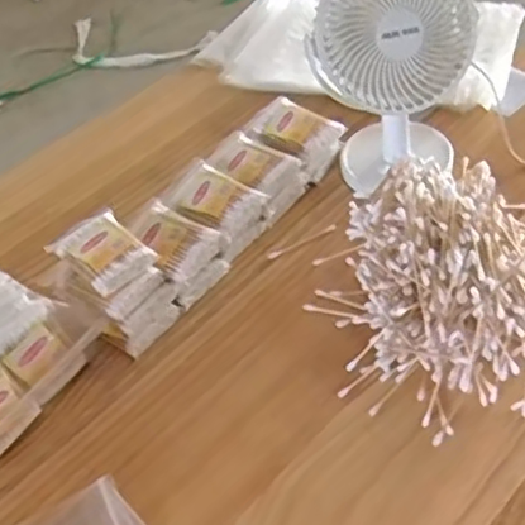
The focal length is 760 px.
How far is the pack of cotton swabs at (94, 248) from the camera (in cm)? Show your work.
Opposite edges: (75, 225), (131, 280)
Real span ~ 6.7 cm
Apparent span = sqrt((131 - 75)**2 + (280 - 225)**2) = 78 px
Distance from the camera = focal length * real span / apparent span = 760 * 6.7 / 78 = 65.3 cm
